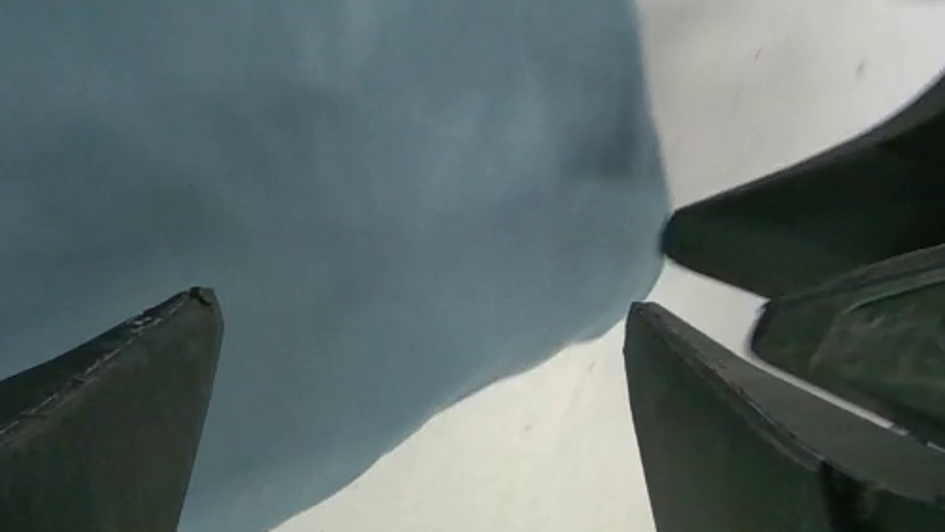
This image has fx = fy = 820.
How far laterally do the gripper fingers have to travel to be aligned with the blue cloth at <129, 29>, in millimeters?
75 millimeters left
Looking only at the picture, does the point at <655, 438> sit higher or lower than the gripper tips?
lower
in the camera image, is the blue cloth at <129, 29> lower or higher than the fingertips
higher
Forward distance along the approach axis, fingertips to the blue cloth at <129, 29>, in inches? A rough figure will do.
3 inches
